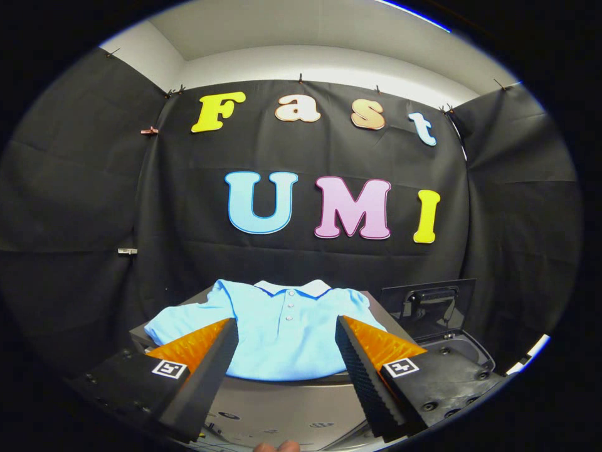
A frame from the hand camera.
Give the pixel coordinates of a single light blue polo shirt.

(285, 336)

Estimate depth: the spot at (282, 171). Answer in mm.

916 millimeters

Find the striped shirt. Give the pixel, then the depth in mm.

There isn't a striped shirt in this view.

